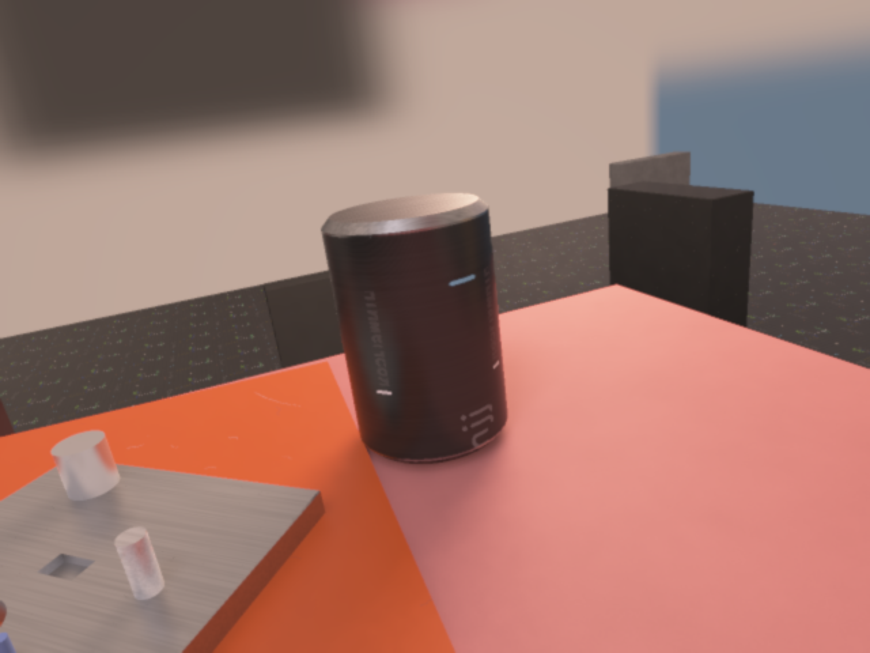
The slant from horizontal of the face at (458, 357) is 90 degrees.
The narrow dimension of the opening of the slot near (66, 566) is 0.4 inches.
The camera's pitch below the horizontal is 20 degrees.
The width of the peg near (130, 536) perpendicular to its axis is 0.4 inches.
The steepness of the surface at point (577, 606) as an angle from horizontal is 0 degrees.
